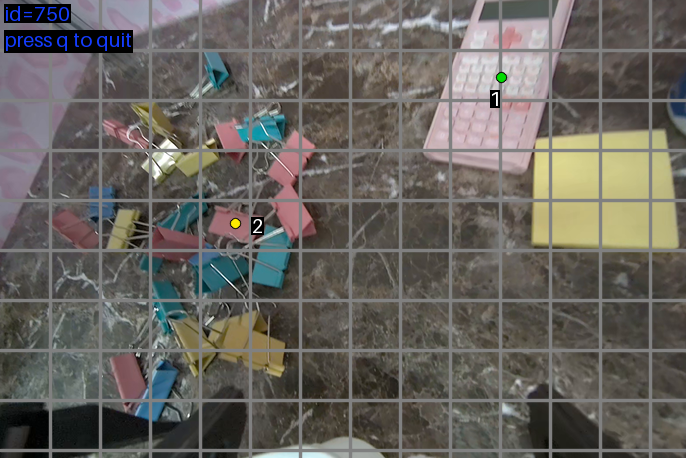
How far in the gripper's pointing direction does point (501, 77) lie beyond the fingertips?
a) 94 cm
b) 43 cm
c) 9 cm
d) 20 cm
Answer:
d
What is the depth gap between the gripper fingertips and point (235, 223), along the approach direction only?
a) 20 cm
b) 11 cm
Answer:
a
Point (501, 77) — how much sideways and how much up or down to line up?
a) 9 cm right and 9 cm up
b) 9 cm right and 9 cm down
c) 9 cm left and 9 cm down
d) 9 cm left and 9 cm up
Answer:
a
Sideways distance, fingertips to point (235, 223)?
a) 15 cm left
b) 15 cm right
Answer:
a
